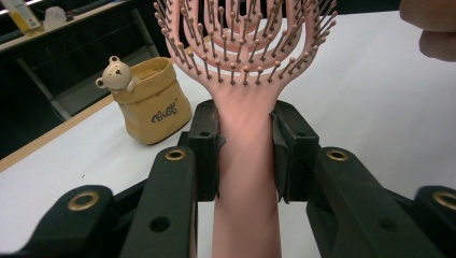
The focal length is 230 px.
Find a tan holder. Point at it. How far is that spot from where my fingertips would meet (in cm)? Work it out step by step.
Where the fingertips would meet: at (249, 142), depth ≈ 11.2 cm
Tan holder: at (156, 109), depth ≈ 25.9 cm
Ahead = object depth - fingertip depth = 25.9 - 11.2 = 14.7 cm
Right of the fingertips ≈ -8.9 cm
Down from the fingertips ≈ -2.8 cm
Straight-line distance = √(ahead² + right² + down²) = √(14.7² + (-8.9)² + (-2.8)²) = 17.4 cm
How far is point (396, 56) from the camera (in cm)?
30.0
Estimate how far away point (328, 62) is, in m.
0.329
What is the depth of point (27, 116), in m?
1.303
